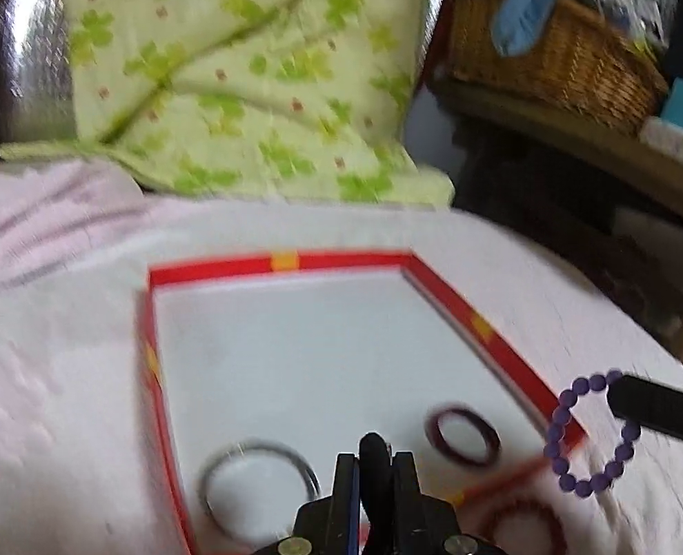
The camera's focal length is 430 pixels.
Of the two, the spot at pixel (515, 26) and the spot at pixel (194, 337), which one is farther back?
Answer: The spot at pixel (515, 26)
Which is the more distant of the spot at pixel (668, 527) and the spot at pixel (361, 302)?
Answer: The spot at pixel (361, 302)
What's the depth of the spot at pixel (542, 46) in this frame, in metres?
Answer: 0.608 metres
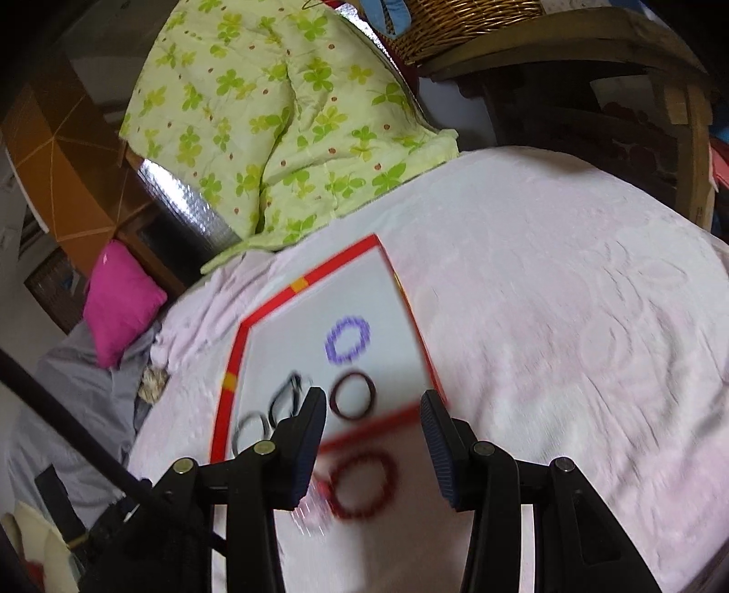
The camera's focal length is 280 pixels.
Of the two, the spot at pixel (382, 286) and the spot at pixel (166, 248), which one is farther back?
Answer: The spot at pixel (166, 248)
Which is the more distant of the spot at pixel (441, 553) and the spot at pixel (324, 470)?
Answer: The spot at pixel (324, 470)
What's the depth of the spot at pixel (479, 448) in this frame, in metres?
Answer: 0.075 metres
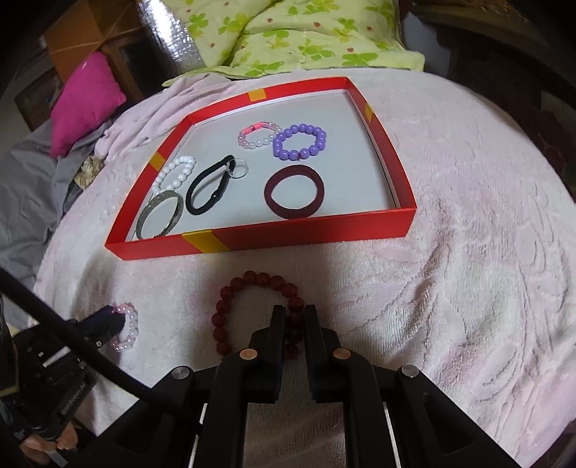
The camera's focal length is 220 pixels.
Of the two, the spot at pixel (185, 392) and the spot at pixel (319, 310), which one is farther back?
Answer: The spot at pixel (319, 310)
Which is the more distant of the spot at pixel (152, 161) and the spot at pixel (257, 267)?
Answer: The spot at pixel (152, 161)
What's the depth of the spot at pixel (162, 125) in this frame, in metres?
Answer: 0.407 metres
